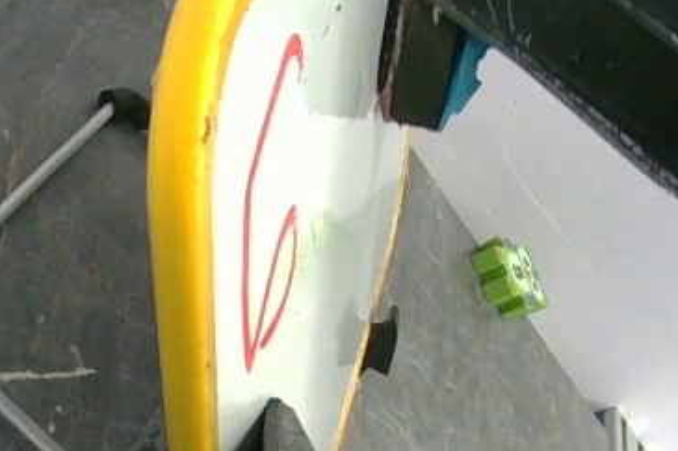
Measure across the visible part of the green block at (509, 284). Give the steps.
Real span ≈ 5.6 cm
Endpoints: (492, 239), (522, 315)
Apparent span = sqrt((522 - 492)^2 + (315 - 239)^2) = 82 px
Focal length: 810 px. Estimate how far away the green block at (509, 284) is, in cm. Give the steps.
Distance = focal length * real span / apparent span = 810 * 5.6 / 82 = 55.3 cm
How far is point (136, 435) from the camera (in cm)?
26.5
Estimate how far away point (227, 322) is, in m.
0.096
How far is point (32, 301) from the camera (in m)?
0.254
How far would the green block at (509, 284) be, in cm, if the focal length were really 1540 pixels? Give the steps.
Distance = focal length * real span / apparent span = 1540 * 5.6 / 82 = 105.2 cm
